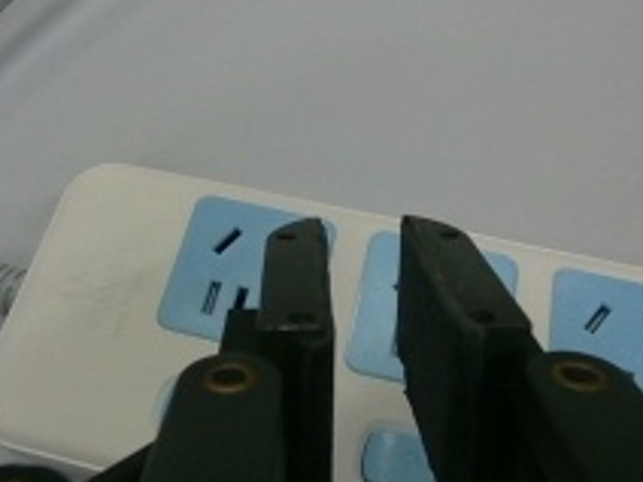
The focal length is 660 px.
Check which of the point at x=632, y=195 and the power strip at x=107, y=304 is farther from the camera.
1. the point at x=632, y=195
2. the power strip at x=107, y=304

1.

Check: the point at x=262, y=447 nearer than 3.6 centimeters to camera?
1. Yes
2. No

2.

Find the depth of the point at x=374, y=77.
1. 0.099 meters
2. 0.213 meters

2.

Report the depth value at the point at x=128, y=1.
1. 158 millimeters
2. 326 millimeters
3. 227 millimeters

3.

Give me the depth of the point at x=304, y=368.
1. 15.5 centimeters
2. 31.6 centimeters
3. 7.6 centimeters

3.

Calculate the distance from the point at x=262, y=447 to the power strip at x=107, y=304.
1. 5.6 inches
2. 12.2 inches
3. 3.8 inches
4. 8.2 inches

3.

